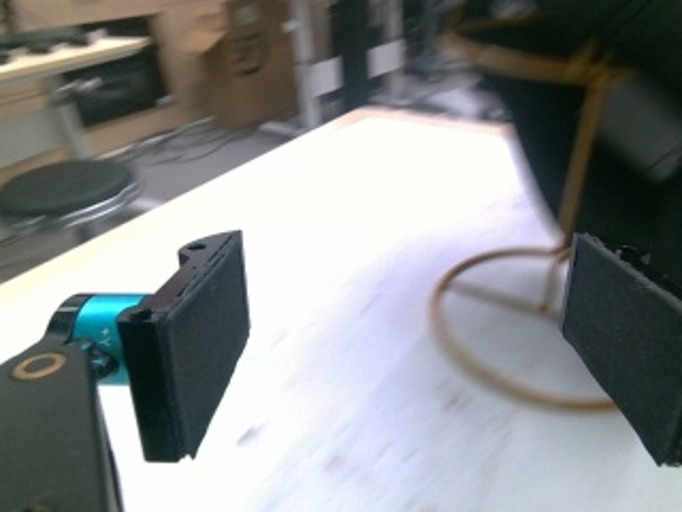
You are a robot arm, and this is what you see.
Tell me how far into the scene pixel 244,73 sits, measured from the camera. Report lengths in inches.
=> Somewhere near 98.3 inches.
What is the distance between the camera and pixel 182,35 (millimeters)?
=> Roughly 2565 millimeters.
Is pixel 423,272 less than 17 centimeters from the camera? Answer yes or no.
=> No
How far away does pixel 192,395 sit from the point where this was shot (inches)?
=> 3.1 inches or so.
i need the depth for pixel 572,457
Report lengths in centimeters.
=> Roughly 22.8 centimeters from the viewpoint.
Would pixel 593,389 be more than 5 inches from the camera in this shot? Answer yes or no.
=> Yes
